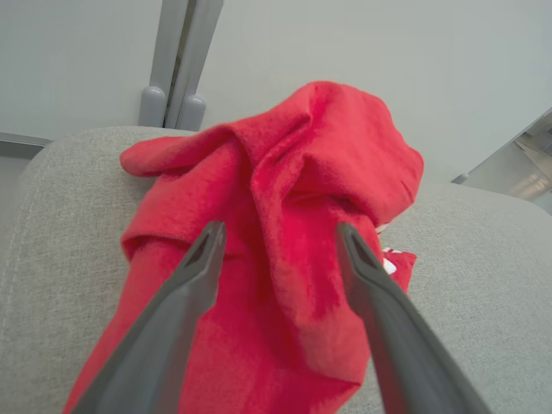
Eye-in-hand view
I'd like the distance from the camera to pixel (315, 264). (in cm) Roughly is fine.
Around 12 cm.

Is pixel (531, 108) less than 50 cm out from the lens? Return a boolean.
False

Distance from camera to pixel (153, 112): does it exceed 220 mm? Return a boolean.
True

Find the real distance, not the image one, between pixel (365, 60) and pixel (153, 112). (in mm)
Around 414 mm.

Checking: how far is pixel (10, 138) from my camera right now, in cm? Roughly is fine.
Around 51 cm.

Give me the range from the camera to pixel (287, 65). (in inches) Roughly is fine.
Around 22 in.

